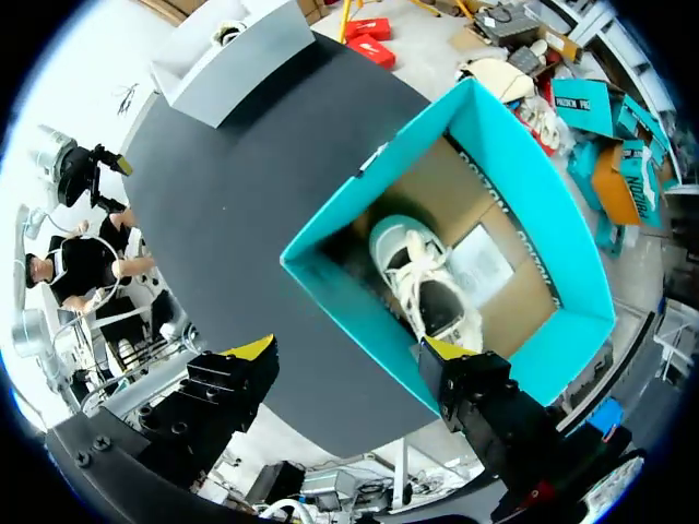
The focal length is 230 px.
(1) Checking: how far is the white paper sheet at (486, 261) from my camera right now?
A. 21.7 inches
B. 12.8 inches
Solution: B. 12.8 inches
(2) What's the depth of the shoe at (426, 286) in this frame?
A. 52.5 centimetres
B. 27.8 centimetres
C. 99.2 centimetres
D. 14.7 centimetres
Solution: B. 27.8 centimetres
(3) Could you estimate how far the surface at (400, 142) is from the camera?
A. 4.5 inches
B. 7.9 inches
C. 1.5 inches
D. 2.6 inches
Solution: B. 7.9 inches
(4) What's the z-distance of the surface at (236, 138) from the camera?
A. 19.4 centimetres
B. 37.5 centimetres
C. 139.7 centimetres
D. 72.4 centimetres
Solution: B. 37.5 centimetres
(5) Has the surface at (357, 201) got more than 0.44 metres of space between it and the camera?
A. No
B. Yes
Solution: A. No
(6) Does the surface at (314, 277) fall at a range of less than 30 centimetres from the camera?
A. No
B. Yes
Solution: B. Yes
